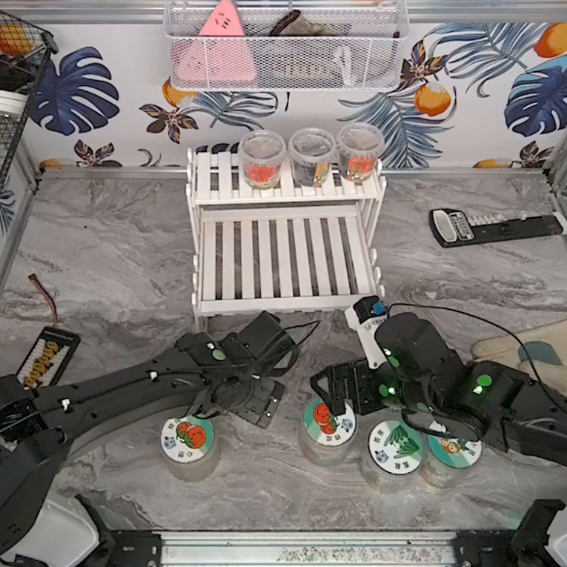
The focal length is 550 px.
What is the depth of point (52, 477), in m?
0.44
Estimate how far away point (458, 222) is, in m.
1.14
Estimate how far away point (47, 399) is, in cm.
47.4
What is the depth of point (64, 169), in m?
1.28
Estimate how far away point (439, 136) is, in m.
1.21
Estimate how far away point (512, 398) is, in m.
0.57
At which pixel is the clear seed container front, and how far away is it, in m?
(262, 152), 0.795 m
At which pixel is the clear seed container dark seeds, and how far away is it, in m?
(312, 148), 0.801 m
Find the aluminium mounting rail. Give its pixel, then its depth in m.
(199, 564), 0.771 m
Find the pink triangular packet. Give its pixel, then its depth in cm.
(220, 53), 96.2 cm
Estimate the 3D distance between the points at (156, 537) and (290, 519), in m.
0.19
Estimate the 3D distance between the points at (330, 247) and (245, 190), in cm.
20.2
